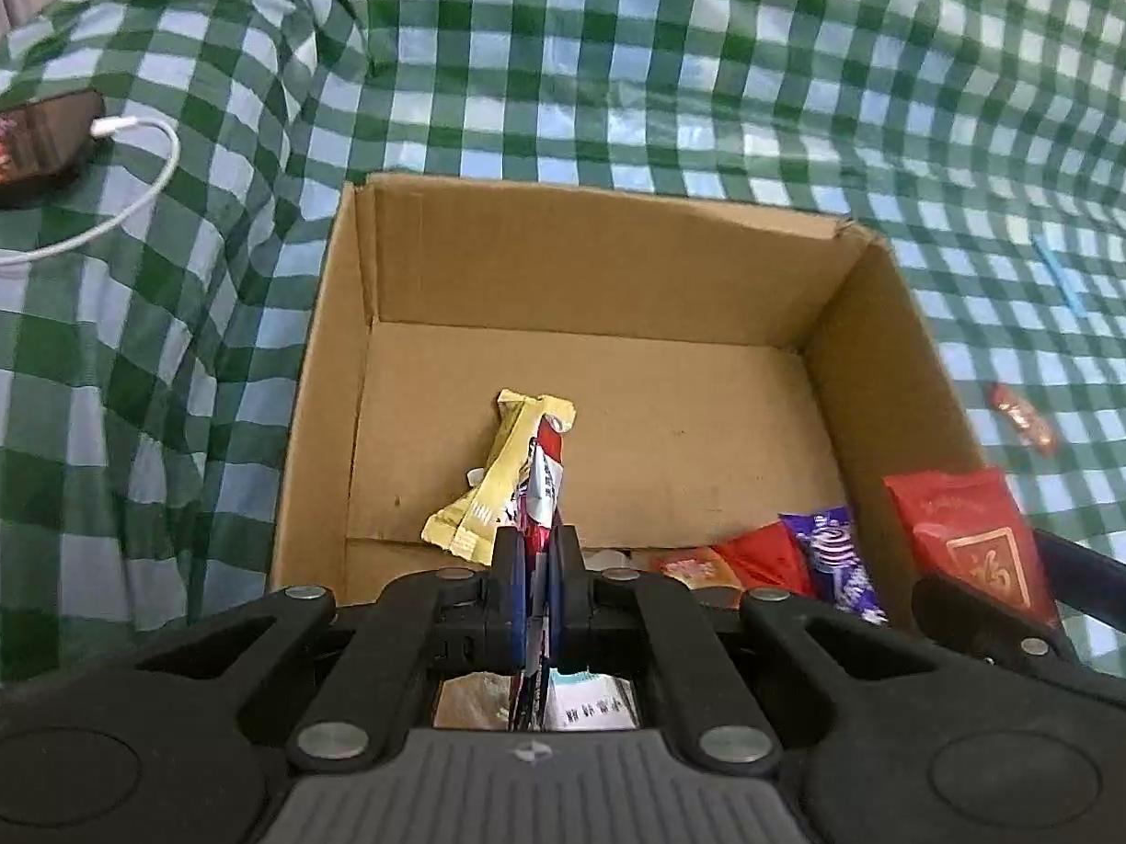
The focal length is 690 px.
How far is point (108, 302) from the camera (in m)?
0.255
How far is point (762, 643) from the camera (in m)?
0.084
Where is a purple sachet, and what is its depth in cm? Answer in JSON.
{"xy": [824, 534], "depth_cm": 32.0}
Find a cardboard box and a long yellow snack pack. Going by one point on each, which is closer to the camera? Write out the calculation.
Cardboard box: pixel (748, 364), depth ~ 40.5 cm
Long yellow snack pack: pixel (466, 526), depth ~ 26.9 cm
Comparison: 26.9 < 40.5
Closer to the camera: long yellow snack pack
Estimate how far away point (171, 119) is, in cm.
31.7
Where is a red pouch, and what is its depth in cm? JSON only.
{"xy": [968, 530], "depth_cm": 17.8}
